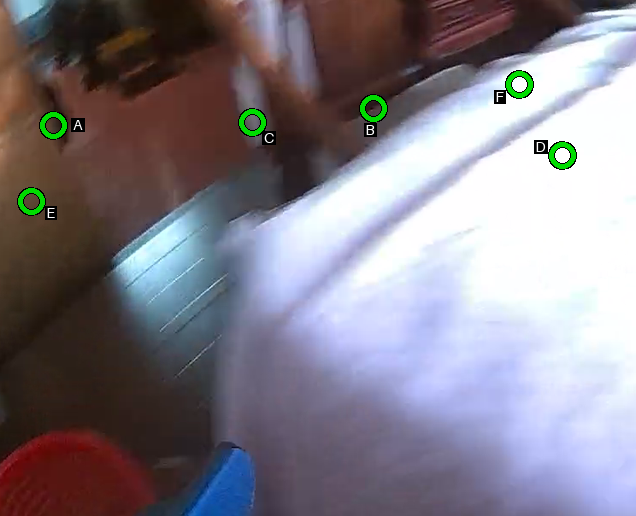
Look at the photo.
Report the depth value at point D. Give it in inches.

8.8

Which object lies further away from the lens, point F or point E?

point E

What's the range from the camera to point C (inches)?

76.4

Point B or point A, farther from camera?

point A

